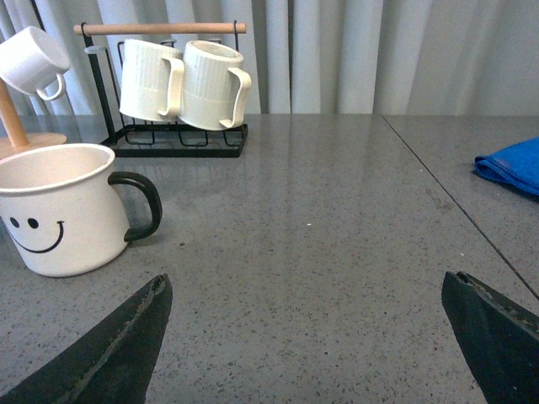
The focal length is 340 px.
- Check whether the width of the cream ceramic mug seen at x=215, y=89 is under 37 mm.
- no
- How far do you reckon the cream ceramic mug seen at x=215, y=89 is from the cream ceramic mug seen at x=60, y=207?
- Close to 255 mm.
